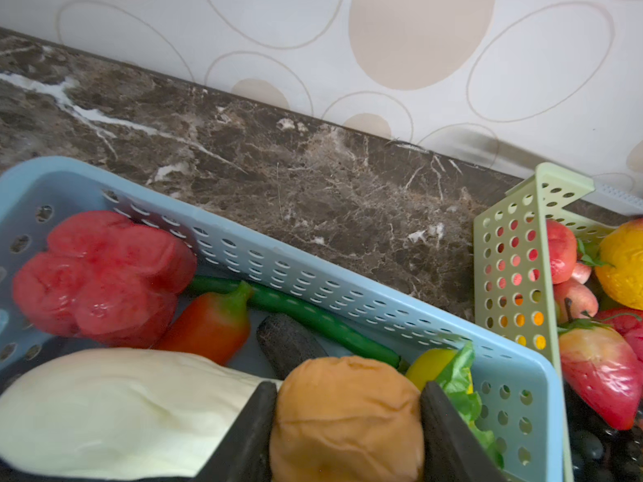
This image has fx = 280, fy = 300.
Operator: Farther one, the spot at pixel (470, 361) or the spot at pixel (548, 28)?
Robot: The spot at pixel (548, 28).
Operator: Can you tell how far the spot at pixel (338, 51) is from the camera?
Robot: Approximately 22.9 cm.
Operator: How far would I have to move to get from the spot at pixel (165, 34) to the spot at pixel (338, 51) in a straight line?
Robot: Approximately 14.0 cm.
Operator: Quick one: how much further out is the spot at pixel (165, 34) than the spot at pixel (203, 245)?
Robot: Approximately 7.0 cm.
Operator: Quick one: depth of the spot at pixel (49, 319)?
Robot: Approximately 11.8 cm.
